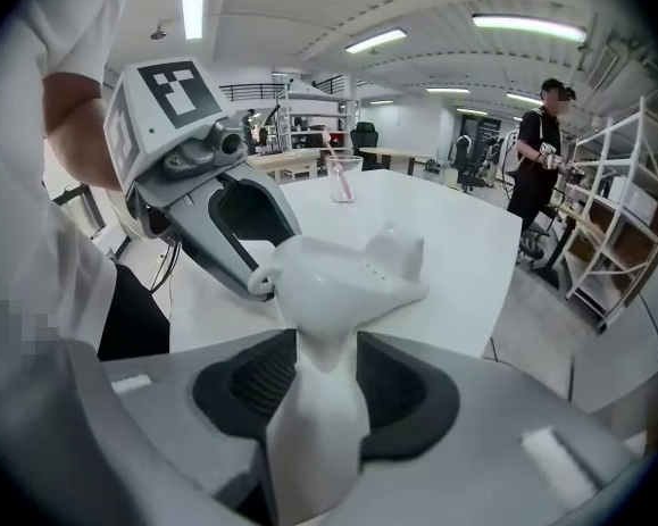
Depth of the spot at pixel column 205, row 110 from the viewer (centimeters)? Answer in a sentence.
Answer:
The depth of the spot at pixel column 205, row 110 is 8.0 centimeters.
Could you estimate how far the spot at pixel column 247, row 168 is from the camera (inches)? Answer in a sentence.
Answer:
From where the picture was taken, the spot at pixel column 247, row 168 is about 5.4 inches away.
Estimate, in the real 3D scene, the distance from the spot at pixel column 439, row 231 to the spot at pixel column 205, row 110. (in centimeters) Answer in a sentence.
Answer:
The real-world distance between the spot at pixel column 439, row 231 and the spot at pixel column 205, row 110 is approximately 35.6 centimeters.
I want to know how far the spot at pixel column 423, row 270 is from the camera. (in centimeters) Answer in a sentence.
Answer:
The spot at pixel column 423, row 270 is at a depth of 20.6 centimeters.
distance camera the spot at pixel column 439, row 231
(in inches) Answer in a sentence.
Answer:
From the viewpoint of this photo, the spot at pixel column 439, row 231 is 11.1 inches away.
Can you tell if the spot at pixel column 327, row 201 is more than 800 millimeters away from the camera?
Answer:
no
